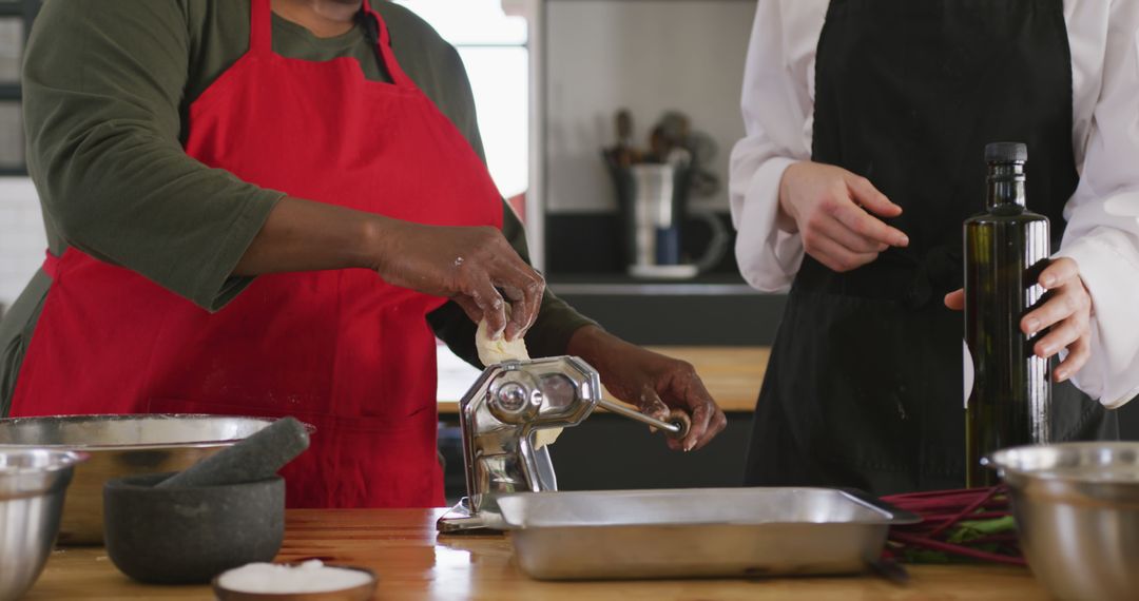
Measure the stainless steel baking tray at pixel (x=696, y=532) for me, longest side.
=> about 0.32 m
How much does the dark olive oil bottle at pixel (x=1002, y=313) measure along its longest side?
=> about 0.30 m
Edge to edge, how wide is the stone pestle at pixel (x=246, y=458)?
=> about 0.03 m
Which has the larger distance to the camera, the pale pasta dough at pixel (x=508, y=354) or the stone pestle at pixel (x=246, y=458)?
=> the pale pasta dough
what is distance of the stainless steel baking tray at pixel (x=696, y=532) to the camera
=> about 1.49 m
